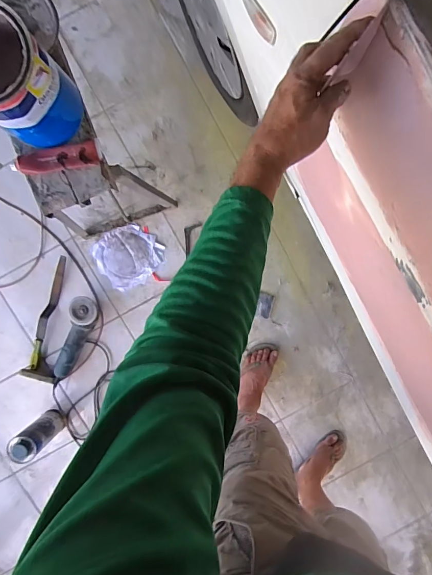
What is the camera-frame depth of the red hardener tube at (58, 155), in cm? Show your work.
Opposite edges: (15, 167), (99, 152)
Actual size parallel to the image plane ≈ 17.5 cm
Size in the image = √((99 − 15)² + (167 − 152)²) = 85 px
Focal length ≈ 370 px
Depth = focal length × actual size / size in the image = 370 × 17.5 / 85 = 76.2 cm
